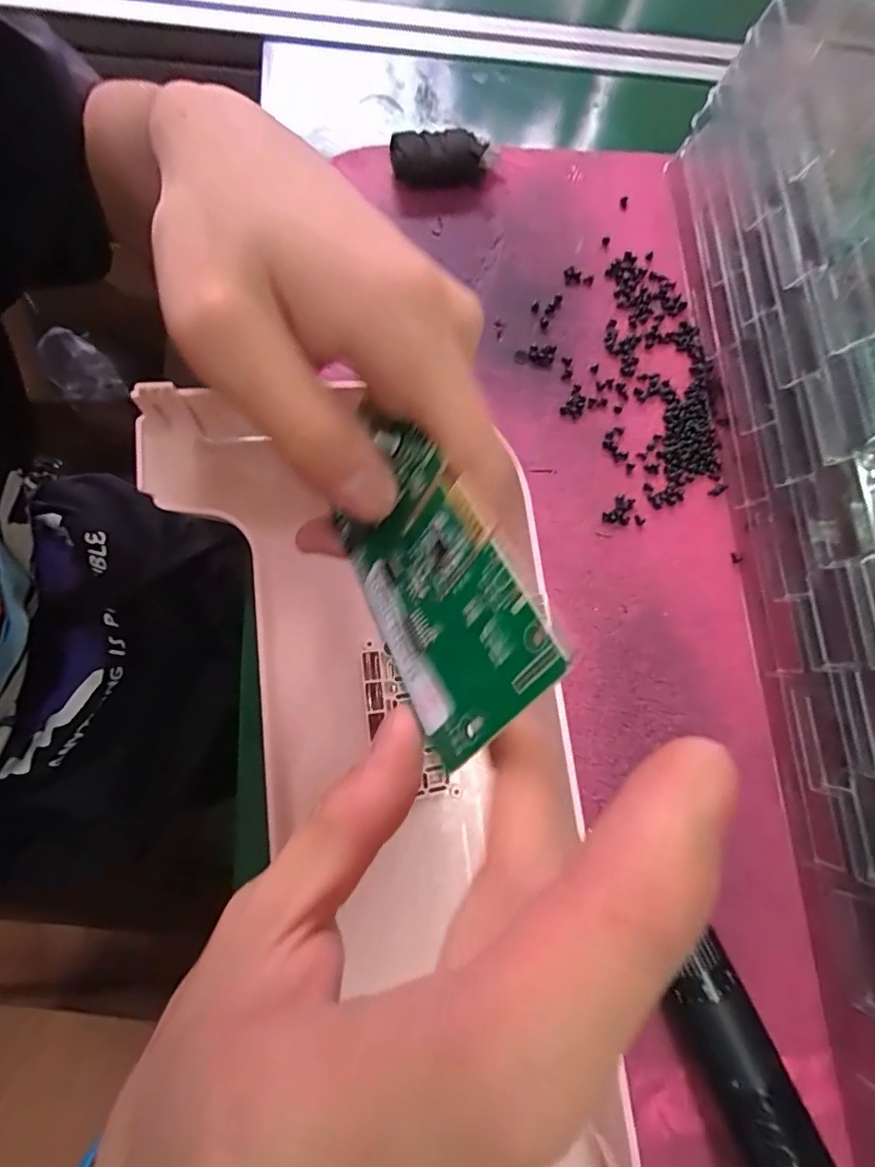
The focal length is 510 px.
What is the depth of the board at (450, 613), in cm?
12.5
